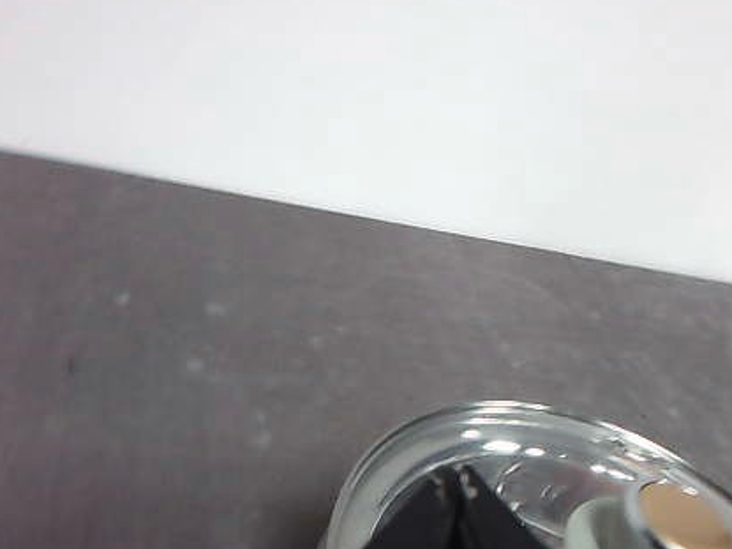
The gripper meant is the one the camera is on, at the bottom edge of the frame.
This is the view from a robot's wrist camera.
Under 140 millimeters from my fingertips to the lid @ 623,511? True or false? False
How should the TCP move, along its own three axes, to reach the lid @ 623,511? Right: 61 millimeters, down: 94 millimeters, forward: 148 millimeters
